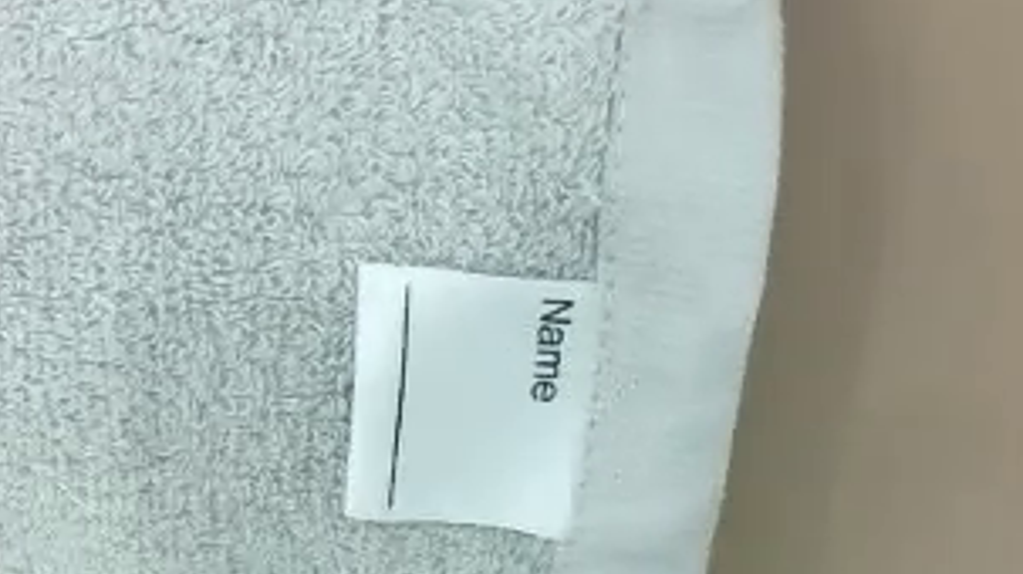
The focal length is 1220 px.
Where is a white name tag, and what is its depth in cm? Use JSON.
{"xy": [470, 396], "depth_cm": 14.3}
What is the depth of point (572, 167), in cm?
13.5
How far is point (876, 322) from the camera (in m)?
0.14
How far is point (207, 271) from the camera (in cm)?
14.0
